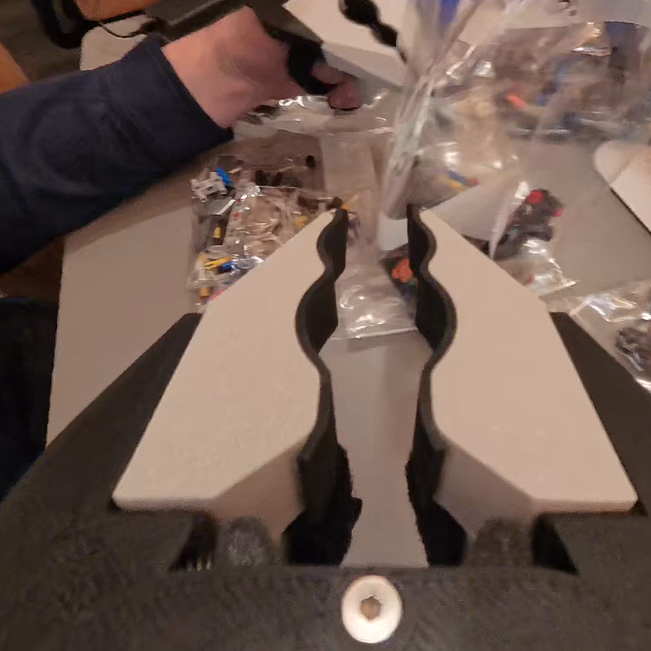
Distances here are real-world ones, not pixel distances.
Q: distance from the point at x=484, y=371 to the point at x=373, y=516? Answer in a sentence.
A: They're about 20.7 cm apart.
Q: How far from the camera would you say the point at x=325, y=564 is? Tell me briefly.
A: 26.3 cm from the camera.
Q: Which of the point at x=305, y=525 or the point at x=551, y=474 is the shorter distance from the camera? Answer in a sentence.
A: Pretty sure it's the point at x=551, y=474.
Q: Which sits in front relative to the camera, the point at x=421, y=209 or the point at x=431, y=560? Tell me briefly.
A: The point at x=421, y=209, by the look of it.
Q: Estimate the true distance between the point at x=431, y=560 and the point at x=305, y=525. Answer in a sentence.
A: It comes to 6.5 cm.
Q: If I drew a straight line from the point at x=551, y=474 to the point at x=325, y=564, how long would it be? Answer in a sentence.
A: I get 22.0 cm.
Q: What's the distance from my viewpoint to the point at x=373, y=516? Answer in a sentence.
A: Its depth is about 26.9 cm.
